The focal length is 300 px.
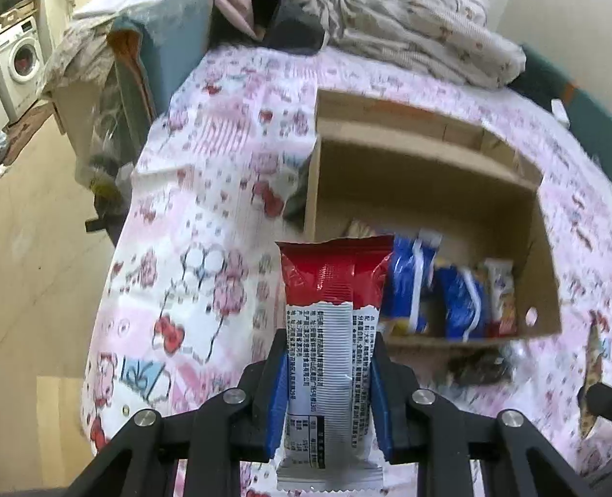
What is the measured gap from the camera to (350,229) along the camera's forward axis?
0.35m

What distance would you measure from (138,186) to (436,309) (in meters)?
0.45

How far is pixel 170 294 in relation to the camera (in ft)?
1.01

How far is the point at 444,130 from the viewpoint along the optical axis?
0.43 metres

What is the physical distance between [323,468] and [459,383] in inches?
10.04

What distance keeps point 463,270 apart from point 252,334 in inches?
9.76

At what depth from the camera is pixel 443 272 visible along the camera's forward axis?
32.8 centimetres

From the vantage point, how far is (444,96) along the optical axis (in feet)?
2.33

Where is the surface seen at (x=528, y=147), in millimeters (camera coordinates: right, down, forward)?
(600, -288, 623)

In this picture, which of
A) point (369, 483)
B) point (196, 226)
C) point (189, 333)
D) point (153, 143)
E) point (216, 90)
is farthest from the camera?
point (216, 90)

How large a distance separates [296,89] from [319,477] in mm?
657

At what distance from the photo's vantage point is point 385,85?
0.70m

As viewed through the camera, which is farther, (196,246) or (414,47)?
(414,47)

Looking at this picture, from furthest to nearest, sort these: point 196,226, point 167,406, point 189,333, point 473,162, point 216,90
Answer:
point 216,90, point 196,226, point 473,162, point 189,333, point 167,406

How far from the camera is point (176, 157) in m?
0.42

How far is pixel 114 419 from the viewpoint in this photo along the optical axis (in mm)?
210

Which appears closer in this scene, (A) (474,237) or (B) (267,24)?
(A) (474,237)

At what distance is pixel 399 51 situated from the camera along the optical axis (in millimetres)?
786

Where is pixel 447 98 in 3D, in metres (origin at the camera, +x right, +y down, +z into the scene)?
(0.387, -0.427, 0.700)

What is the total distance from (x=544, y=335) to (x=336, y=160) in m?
0.29

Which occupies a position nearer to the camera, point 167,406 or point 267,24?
point 167,406

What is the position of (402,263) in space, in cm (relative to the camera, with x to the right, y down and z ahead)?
(10.0, 1.5, 30.0)

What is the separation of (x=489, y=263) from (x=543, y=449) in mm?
340
